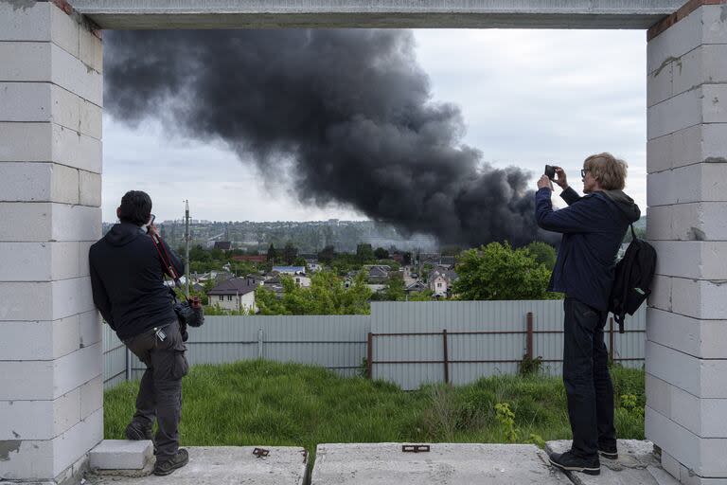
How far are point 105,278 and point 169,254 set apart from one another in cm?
39

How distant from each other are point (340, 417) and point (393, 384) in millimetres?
7820

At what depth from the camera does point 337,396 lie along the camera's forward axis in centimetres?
1305

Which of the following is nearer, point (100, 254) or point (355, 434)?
point (100, 254)

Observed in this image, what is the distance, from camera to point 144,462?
147 inches

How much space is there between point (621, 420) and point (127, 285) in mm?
4502

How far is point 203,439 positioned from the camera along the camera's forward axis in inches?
237

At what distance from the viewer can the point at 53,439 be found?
328 cm

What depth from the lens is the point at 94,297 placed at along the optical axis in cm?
374

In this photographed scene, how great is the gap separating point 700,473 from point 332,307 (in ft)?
114

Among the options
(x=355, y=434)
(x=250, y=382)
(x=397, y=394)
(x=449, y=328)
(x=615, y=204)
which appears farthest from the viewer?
(x=449, y=328)

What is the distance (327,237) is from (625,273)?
72521mm

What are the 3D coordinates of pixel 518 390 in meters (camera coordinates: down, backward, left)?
(2.83, -11.61, -2.95)

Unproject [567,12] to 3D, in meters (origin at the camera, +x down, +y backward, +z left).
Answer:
(-1.33, -3.53, -1.18)

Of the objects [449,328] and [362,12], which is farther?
[449,328]

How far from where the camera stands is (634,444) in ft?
13.6

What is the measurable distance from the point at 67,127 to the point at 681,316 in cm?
362

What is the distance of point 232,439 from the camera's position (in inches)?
237

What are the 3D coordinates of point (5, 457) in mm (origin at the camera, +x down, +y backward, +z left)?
(1159, -3291, 1938)

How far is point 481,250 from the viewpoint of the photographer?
3722 centimetres

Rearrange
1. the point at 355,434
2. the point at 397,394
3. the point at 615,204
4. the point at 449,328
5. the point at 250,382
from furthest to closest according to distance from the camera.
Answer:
the point at 449,328
the point at 397,394
the point at 250,382
the point at 355,434
the point at 615,204

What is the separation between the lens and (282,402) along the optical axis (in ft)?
31.8

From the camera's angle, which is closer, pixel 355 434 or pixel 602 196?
pixel 602 196
